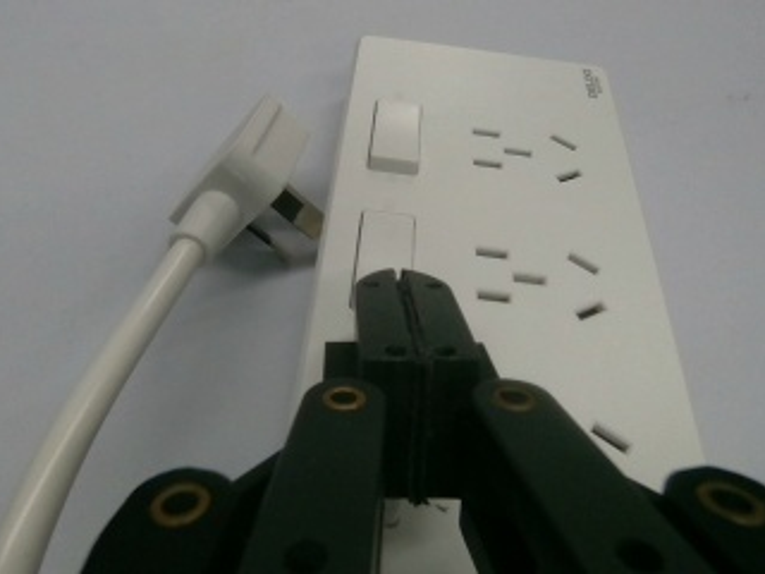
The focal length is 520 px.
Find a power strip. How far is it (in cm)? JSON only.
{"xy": [484, 194], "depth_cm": 14.0}
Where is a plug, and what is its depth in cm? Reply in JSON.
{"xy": [240, 187], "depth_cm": 12.5}
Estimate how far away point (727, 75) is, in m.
0.220
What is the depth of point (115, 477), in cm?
11.9
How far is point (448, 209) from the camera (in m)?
0.136
